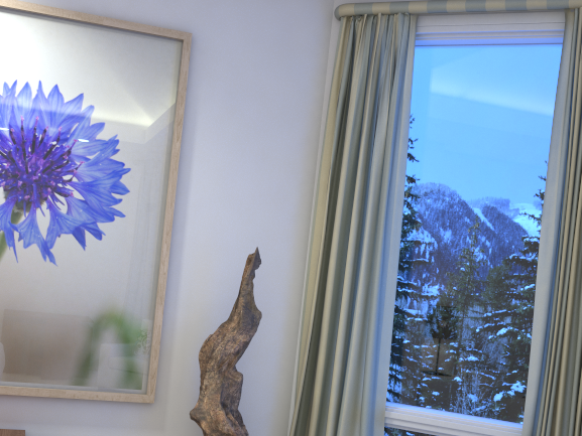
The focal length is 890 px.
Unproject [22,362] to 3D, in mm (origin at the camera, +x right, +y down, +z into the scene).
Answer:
(-1017, 551, 3366)

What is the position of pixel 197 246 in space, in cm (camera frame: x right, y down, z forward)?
(-37, 11, 358)

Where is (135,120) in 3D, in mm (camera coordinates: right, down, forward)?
(-601, -375, 3521)

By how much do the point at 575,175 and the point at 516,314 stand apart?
562 millimetres

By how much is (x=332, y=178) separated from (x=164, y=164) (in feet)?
2.19

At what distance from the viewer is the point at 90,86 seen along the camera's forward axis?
348 cm

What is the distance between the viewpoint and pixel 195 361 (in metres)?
3.57

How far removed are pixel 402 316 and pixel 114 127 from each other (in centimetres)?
136

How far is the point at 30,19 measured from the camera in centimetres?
342

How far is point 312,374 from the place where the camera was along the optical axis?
3634mm

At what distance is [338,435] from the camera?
3464 millimetres

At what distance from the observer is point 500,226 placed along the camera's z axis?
345 cm

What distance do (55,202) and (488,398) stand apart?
71.6 inches

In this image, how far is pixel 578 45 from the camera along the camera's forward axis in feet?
10.7

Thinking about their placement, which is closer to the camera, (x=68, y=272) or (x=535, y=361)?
(x=535, y=361)

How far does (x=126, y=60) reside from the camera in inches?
139

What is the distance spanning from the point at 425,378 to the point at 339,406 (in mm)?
360

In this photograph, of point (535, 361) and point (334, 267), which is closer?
point (535, 361)

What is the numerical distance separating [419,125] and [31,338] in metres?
1.74

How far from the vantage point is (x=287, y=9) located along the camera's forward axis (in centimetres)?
373

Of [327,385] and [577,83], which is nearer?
[577,83]
